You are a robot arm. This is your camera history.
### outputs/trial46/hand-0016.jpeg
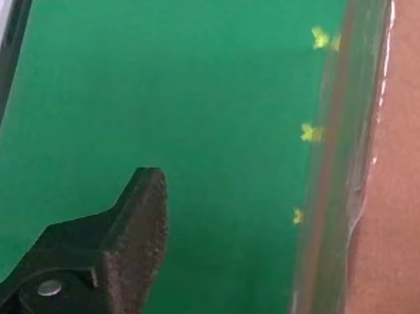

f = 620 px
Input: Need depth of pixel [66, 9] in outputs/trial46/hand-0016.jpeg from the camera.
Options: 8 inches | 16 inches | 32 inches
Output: 16 inches
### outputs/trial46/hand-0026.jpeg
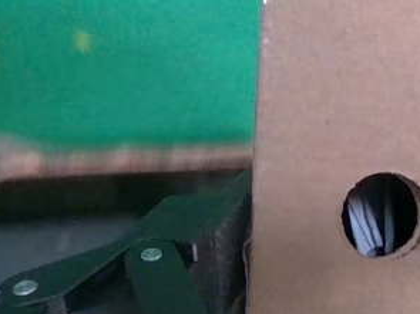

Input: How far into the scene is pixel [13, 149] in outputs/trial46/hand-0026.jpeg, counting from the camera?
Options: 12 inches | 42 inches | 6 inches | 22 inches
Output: 22 inches
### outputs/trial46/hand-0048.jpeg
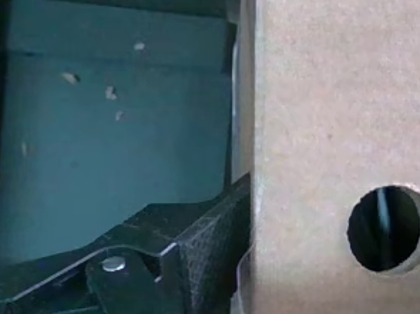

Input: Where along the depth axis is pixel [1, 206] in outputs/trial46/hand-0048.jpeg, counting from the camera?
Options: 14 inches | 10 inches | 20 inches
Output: 20 inches
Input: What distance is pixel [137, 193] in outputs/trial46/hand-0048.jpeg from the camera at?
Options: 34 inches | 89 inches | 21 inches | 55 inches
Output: 21 inches
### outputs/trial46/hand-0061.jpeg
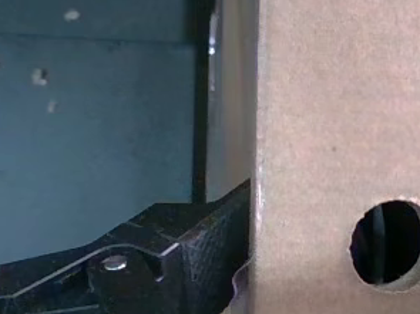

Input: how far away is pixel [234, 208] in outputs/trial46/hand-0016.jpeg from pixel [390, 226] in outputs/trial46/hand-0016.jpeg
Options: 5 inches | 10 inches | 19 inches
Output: 10 inches
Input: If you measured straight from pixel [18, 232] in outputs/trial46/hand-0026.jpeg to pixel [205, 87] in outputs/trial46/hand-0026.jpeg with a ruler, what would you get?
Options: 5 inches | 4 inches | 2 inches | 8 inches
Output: 8 inches
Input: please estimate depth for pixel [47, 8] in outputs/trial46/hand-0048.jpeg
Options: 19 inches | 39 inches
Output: 19 inches
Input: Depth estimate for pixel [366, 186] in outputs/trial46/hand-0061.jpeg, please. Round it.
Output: 5 inches
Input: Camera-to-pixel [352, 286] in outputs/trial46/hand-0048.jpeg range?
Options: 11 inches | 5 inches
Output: 5 inches
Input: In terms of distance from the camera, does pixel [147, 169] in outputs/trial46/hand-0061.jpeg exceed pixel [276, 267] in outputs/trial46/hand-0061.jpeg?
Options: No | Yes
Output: Yes
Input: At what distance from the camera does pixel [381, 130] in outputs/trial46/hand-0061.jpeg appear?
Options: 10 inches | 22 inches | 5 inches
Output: 5 inches
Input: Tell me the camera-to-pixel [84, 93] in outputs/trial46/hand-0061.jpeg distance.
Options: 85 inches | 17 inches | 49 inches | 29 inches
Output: 17 inches
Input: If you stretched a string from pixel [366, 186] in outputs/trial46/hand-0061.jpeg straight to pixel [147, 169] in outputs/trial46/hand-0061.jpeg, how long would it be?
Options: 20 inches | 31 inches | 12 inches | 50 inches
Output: 12 inches
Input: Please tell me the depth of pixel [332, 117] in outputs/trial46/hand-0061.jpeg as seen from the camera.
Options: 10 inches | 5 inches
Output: 5 inches
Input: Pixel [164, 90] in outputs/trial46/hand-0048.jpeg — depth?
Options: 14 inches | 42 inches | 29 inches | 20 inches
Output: 20 inches
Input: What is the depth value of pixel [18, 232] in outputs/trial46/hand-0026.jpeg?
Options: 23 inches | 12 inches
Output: 23 inches
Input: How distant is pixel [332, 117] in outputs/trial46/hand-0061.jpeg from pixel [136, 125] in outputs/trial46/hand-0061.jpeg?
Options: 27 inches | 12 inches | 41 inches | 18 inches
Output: 12 inches
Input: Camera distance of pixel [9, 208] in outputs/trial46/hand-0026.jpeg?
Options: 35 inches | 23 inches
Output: 23 inches
